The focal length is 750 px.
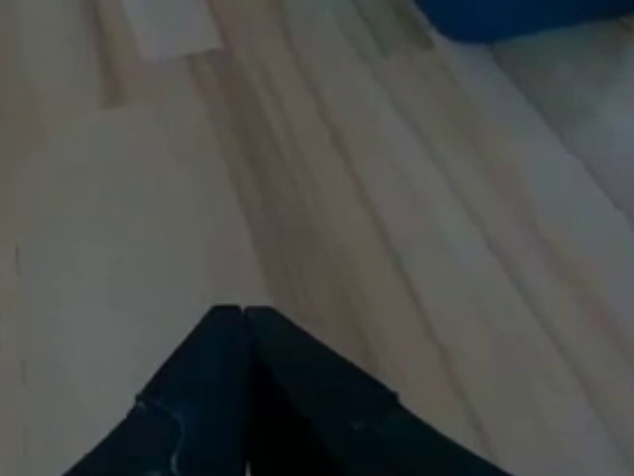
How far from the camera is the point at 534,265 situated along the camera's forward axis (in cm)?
30.0

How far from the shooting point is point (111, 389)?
0.25 meters

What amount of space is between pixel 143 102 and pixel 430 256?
0.14 metres

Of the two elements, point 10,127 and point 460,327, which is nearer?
point 460,327

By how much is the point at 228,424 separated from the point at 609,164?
0.977ft

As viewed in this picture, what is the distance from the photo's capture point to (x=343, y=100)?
344 millimetres

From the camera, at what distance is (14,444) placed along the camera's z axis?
235mm

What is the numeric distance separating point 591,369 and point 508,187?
0.265ft

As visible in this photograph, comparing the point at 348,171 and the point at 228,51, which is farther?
the point at 228,51

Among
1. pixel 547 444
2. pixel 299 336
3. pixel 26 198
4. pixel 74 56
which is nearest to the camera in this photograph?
pixel 299 336

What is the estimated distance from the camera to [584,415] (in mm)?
266

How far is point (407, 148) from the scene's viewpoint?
0.33m

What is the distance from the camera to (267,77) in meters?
0.35

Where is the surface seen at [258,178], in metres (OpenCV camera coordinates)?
(-0.025, -0.025, 0.313)

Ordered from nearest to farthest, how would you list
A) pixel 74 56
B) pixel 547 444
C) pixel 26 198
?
pixel 547 444
pixel 26 198
pixel 74 56

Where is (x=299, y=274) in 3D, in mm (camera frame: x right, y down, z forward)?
(-7, 14, 286)

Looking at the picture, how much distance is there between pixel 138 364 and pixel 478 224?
14.3cm

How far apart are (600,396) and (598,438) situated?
0.050 ft

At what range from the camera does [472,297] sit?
11.34 inches

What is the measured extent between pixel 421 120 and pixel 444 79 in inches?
1.20

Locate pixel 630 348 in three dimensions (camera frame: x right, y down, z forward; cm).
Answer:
(10.6, 3.8, 28.3)

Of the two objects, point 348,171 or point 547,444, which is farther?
point 348,171

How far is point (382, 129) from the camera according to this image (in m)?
0.34
